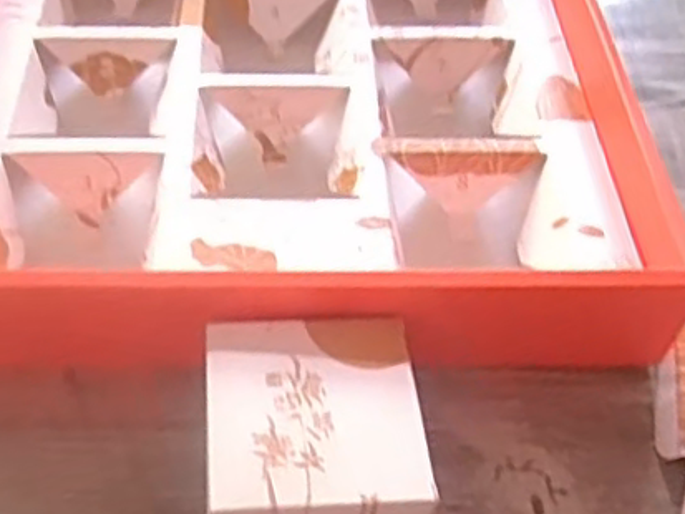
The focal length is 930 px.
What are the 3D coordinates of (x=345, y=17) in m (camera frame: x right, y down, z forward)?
(0.000, -0.150, 0.574)

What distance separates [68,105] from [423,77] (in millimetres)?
215

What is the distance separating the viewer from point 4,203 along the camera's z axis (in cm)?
46.9

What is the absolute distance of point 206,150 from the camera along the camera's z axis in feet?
1.64

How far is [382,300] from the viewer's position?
0.41m

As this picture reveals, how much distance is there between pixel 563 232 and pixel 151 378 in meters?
0.21

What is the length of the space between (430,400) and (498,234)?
10.9 cm

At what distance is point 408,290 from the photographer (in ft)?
1.36

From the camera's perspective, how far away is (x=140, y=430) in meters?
0.43

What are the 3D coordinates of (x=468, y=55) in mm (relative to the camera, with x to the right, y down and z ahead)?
(74, -122, 562)

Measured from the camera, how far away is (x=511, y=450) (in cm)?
43.2

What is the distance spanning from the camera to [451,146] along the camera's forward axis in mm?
499

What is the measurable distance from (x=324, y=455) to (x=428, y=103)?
0.861 feet

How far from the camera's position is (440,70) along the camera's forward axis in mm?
562

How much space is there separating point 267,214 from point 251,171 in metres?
0.07

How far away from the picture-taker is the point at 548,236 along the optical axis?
475 mm

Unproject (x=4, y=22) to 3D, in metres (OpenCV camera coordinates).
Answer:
(-0.210, -0.145, 0.553)

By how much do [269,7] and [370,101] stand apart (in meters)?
0.12
